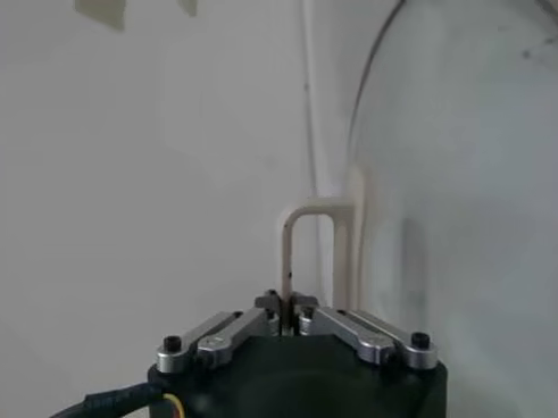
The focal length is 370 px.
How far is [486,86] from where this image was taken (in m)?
0.145

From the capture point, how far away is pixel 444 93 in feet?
0.573

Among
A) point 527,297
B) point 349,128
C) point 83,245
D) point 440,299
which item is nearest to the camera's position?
point 527,297

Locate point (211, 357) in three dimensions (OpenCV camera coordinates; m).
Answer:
(-0.027, 0.060, 0.150)

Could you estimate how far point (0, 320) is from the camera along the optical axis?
622mm

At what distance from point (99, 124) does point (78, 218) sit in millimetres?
157

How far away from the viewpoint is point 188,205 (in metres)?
0.597

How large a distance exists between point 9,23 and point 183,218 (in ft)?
1.247

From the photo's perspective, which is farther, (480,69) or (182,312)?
(182,312)

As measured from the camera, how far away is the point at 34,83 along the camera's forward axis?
0.548 metres

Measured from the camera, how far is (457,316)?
0.185 metres

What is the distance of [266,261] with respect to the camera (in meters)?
0.620

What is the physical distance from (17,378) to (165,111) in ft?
1.806

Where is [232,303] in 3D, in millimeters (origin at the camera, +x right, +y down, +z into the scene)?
(-80, 161, 632)

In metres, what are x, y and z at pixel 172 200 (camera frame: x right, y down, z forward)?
(-0.172, -0.014, 0.594)

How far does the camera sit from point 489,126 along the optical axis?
146 mm

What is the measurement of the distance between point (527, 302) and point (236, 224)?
0.496 meters

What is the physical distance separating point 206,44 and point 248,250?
0.323m

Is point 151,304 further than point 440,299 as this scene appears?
Yes

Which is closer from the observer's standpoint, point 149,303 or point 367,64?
point 367,64

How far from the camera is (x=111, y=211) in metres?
0.594

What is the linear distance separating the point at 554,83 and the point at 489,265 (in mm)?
73

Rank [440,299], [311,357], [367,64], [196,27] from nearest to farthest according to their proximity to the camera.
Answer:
[311,357] → [440,299] → [367,64] → [196,27]
